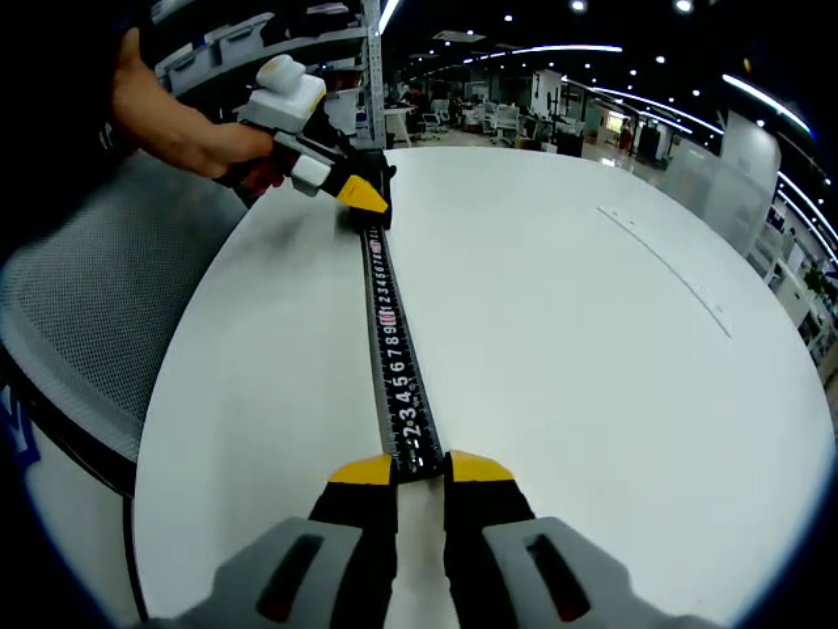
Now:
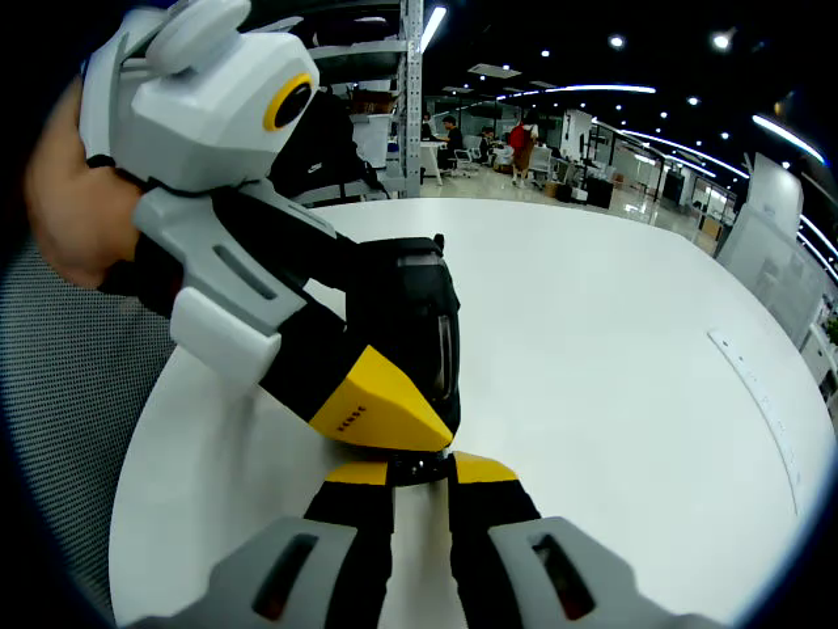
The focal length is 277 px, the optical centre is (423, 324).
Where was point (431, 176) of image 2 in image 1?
[401, 140]
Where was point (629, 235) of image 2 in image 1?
[554, 162]
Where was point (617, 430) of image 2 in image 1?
[487, 228]
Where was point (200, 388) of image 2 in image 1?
[254, 242]
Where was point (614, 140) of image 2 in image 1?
[586, 97]
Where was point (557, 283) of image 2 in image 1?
[468, 182]
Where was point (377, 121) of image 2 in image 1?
[345, 95]
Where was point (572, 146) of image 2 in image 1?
[541, 103]
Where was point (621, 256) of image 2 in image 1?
[534, 171]
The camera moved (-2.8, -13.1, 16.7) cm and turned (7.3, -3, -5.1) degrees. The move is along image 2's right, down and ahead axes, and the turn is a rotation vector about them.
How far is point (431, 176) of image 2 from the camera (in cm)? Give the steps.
In image 1: (401, 140)
Lens distortion: too large to triangulate
Depth ~ 394.7 cm
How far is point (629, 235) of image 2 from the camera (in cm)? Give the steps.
In image 1: (554, 162)
Lens distortion: too large to triangulate
Depth ~ 46.0 cm
